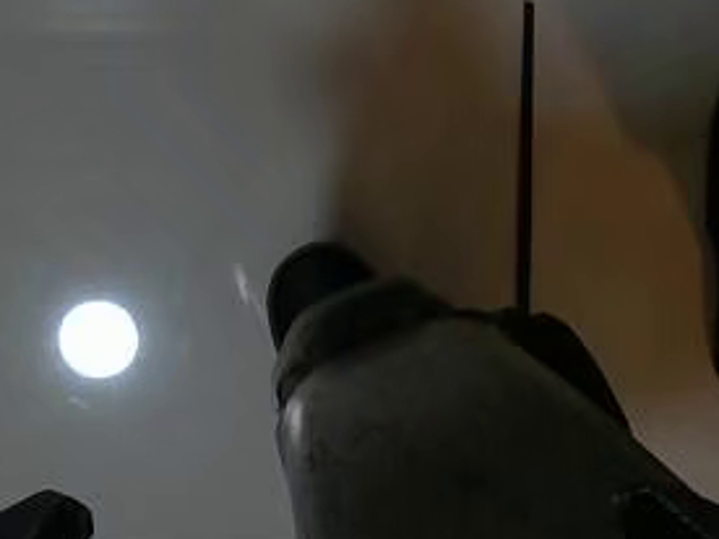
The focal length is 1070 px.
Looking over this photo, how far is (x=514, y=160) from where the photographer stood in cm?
58.4

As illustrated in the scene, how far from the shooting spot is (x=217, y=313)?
58.1 cm

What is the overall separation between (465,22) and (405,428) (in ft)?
1.388

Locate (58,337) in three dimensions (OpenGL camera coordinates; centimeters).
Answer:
(-16.5, -3.7, -57.4)

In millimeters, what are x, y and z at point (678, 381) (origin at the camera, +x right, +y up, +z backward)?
(176, -63, -602)

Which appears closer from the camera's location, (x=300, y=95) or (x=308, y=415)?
(x=308, y=415)

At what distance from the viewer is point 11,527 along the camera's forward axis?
0.297ft

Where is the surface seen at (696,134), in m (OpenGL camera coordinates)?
(0.179, 0.071, -0.595)

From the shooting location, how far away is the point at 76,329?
575 millimetres

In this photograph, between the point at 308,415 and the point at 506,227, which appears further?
the point at 506,227

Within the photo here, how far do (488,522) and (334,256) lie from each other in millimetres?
421

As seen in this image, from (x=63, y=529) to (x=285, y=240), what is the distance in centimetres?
48.5

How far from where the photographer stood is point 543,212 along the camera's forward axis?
1.927 ft

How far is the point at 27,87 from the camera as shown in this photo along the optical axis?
0.559 m

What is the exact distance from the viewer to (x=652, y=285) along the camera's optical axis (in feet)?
1.957

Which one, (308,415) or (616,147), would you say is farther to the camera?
(616,147)

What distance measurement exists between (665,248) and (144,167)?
0.285 meters

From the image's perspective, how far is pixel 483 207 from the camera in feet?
1.917

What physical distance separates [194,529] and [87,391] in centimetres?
9.9

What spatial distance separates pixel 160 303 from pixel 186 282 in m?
0.018

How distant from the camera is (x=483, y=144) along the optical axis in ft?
1.910
